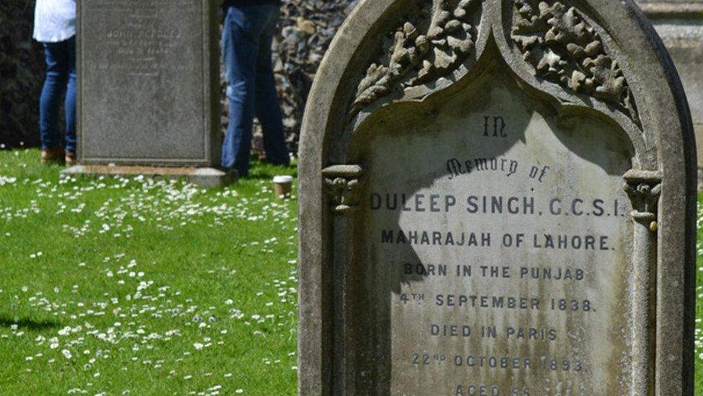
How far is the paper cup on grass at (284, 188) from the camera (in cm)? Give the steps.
Edges: (282, 175), (282, 199)
True size ≈ 16.8 cm
Size in the image = 199 - 175 = 24 px
Focal length ≈ 1630 px
Depth = focal length × true size / size in the image = 1630 × 16.8 / 24 = 1141.0 cm
